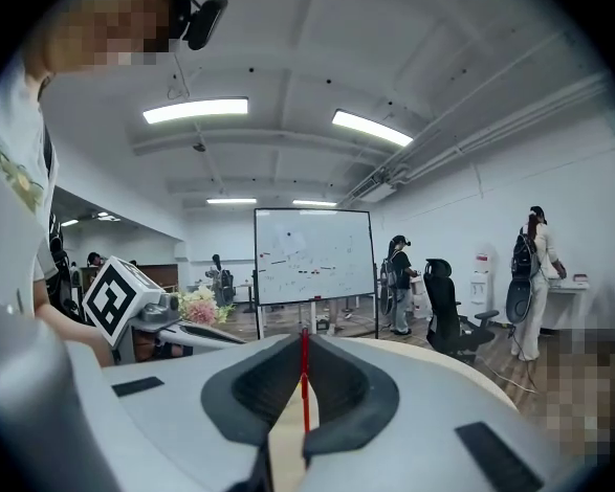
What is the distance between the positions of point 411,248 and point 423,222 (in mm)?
651

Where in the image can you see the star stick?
(304, 383)

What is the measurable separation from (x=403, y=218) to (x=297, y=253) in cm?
321.1

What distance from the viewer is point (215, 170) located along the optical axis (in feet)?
9.441

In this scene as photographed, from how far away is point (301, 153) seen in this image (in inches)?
117.87

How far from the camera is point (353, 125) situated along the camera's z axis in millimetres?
1640

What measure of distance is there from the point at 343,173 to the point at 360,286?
3.032 meters

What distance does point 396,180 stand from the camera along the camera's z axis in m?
2.970

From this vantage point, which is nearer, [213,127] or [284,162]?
[213,127]

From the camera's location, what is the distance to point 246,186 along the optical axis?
376.9 centimetres

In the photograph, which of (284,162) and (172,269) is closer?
(284,162)

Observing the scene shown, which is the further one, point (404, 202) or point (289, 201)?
point (289, 201)

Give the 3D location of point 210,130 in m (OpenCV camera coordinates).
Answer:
(-1.586, -1.918, 2.045)

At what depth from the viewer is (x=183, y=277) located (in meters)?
4.048

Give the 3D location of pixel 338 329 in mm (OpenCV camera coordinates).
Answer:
(523, 1380, 2387)

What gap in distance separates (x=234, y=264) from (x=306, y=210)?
3.895 m

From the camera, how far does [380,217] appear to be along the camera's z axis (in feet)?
13.977

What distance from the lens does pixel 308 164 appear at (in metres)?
3.368
